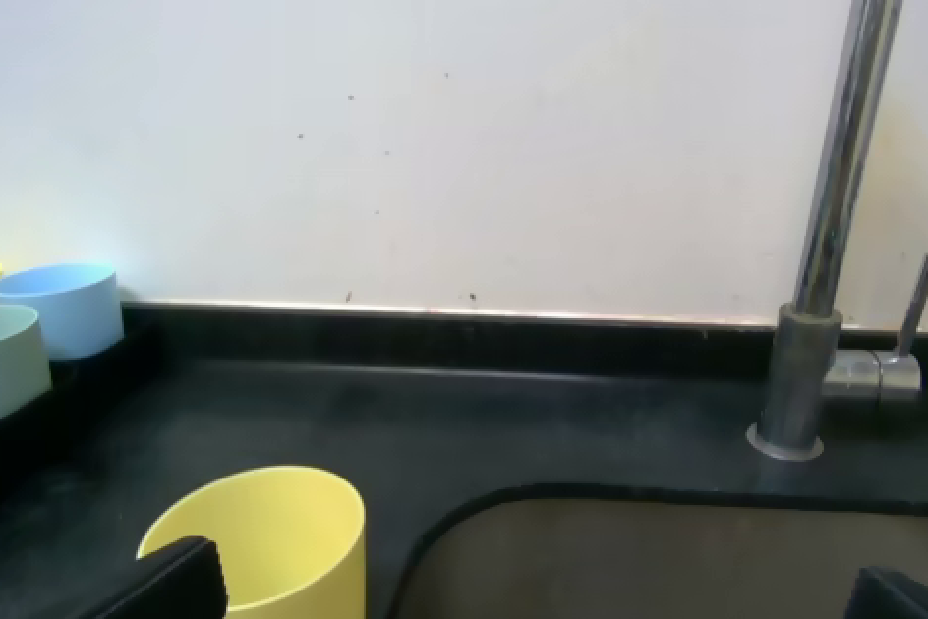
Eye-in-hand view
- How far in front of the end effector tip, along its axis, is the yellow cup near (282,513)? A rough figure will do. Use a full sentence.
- The remaining forward travel before the fingers are even with the yellow cup near (282,513) is 13 cm.
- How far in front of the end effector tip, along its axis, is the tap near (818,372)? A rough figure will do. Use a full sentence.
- The remaining forward travel before the fingers are even with the tap near (818,372) is 28 cm.
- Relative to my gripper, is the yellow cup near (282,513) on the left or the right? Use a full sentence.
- With the gripper as reference, the yellow cup near (282,513) sits to the left.
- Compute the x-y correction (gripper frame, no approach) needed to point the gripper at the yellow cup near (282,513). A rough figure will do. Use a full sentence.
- In the gripper's frame, pointing the fingers straight at the yellow cup near (282,513) calls for a shift of 11 cm to the left and 11 cm down.
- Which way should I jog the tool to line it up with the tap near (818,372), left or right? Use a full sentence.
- Relative to my fingers, the tap near (818,372) is on my right.
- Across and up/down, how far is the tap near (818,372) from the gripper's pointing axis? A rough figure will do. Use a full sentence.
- To line the gripper up with the tap near (818,372) in its own frame, it should move 17 cm to the right and 12 cm down.
